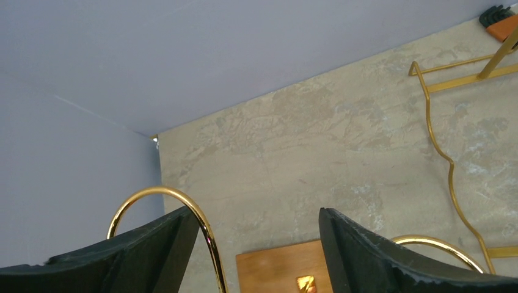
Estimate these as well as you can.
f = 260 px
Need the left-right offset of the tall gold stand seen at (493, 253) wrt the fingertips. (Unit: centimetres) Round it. Roughly 31 centimetres to the right for the tall gold stand seen at (493, 253).
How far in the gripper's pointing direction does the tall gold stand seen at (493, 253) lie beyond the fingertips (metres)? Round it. About 0.05 metres, forward only.
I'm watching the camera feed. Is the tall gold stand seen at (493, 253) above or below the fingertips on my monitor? In the photo, the tall gold stand seen at (493, 253) is below the fingertips.
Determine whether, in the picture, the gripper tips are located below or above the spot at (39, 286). The gripper tips appear above the spot at (39, 286) in the picture.
